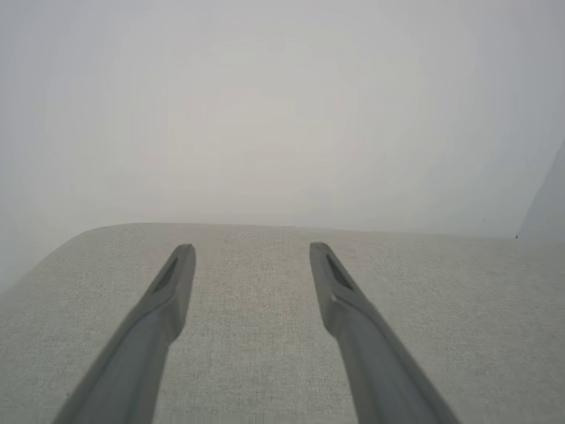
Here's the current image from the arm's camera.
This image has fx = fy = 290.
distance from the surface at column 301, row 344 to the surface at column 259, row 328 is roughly 4.0 cm
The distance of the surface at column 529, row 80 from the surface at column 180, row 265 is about 63.2 cm.
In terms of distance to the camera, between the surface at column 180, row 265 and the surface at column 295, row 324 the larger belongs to the surface at column 295, row 324.
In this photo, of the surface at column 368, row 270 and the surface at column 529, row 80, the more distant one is the surface at column 529, row 80.
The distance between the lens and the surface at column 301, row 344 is 25.3 cm.
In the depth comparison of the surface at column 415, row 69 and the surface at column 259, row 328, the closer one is the surface at column 259, row 328.
